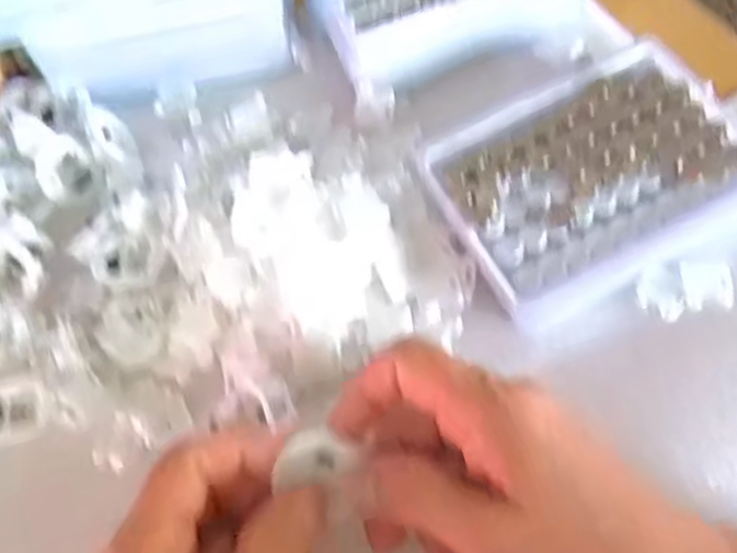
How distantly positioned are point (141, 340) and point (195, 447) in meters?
0.094

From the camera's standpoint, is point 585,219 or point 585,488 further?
point 585,219

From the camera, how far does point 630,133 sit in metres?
0.364

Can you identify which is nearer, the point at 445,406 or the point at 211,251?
the point at 445,406

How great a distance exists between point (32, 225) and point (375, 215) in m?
0.167

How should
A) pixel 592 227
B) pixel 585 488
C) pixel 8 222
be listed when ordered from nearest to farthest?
pixel 585 488
pixel 592 227
pixel 8 222

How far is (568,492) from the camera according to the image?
257mm

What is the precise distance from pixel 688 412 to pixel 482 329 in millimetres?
89

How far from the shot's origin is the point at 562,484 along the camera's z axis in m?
0.258

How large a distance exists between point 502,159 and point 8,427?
0.799ft

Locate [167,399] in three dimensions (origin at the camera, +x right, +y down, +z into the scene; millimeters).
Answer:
(-87, 53, 370)

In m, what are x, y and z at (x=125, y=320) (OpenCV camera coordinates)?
(-0.106, 0.019, 0.372)

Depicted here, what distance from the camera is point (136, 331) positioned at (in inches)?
14.55

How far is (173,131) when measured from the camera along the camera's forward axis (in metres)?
0.445

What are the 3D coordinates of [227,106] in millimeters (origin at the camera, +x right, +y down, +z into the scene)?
(-74, -89, 437)

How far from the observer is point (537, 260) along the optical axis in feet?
1.140

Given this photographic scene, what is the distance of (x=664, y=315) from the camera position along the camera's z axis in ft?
1.150

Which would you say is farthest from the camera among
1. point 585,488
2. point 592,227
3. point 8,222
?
point 8,222

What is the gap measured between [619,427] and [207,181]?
8.57 inches

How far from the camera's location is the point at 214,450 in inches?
11.35

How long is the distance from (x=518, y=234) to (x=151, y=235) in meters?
0.167

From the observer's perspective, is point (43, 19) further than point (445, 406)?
Yes

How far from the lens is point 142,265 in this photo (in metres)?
0.387
